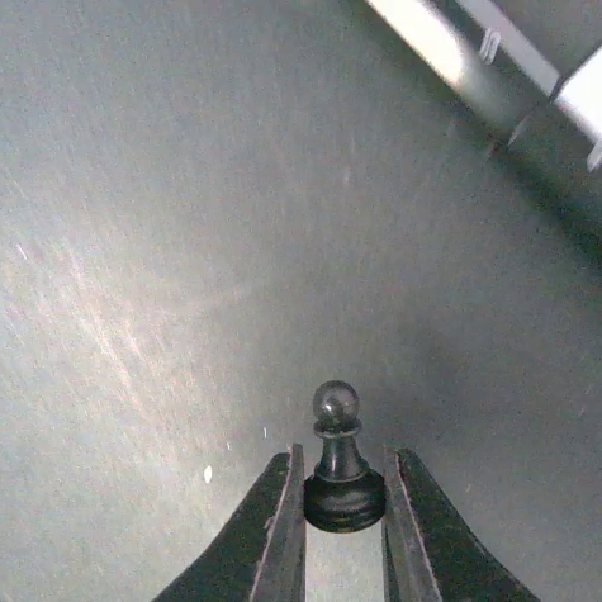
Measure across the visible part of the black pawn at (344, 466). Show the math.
Actual size: about 2.6 cm
Opposite edges: (344, 383), (344, 531)
Apparent size = 531 - 383 = 148 px
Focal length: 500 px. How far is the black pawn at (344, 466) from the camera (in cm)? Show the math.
Distance from the camera = focal length * actual size / apparent size = 500 * 2.6 / 148 = 8.8 cm
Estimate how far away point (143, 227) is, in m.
0.126
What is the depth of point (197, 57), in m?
0.123
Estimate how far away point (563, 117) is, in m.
0.109
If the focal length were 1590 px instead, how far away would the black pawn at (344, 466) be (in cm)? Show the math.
Distance from the camera = focal length * actual size / apparent size = 1590 * 2.6 / 148 = 27.9 cm
